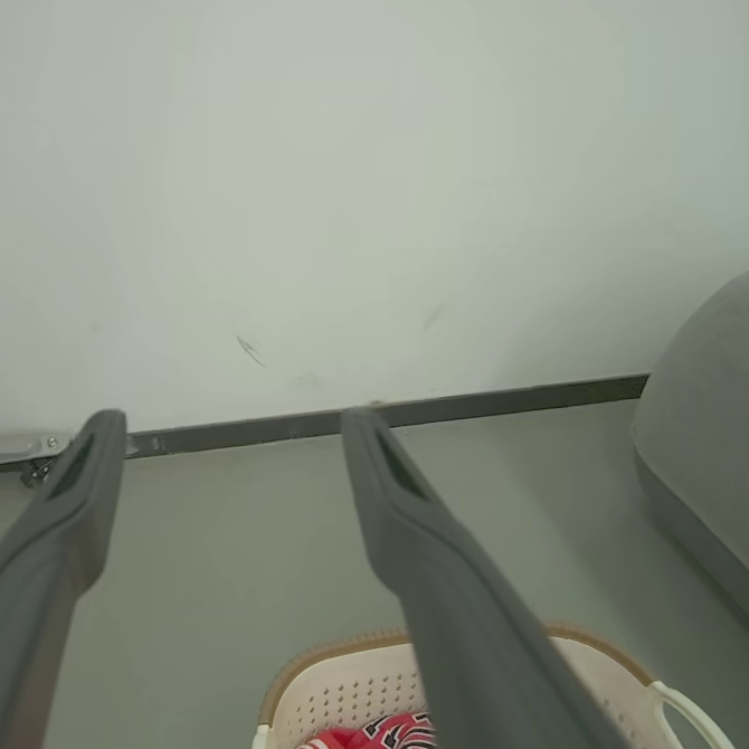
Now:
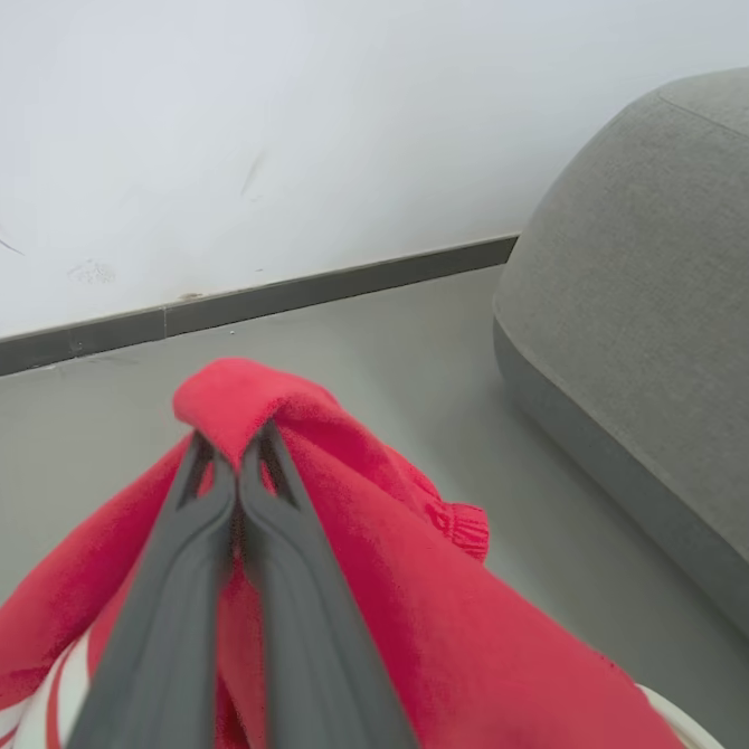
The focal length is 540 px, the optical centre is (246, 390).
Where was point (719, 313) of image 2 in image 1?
out of view
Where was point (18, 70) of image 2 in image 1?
[282, 258]
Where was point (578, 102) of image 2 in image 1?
[731, 258]
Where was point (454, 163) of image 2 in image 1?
[607, 309]
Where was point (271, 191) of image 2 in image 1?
[445, 329]
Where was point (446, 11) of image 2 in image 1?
[590, 203]
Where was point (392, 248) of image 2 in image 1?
[552, 375]
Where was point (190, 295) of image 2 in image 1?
[375, 402]
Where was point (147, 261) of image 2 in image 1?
[348, 374]
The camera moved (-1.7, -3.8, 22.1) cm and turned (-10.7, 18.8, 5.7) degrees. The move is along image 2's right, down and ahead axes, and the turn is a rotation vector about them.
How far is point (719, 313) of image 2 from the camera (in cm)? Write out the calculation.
In image 1: out of view, so can't triangulate
Depth by eye ≈ 34.7 cm
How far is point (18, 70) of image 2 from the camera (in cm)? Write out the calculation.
In image 1: (282, 258)
Lens distortion: too large to triangulate
Depth by eye ≈ 43.0 cm
